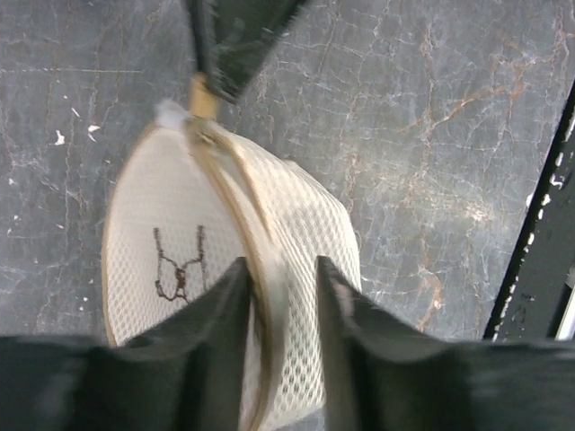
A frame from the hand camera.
Please report the distance between the lens and pixel <233, 157>.
14.5 cm.
What's nearer the camera in this picture, pixel <240, 337> or pixel <49, 154>?
Pixel <240, 337>.
How far do you reckon pixel <353, 302> is from pixel <42, 218>?
26.8 cm.
Pixel <42, 218> is how far from the camera?
28.0 cm.
What's the distance to pixel <84, 244> from the camera position?
28.2 cm.
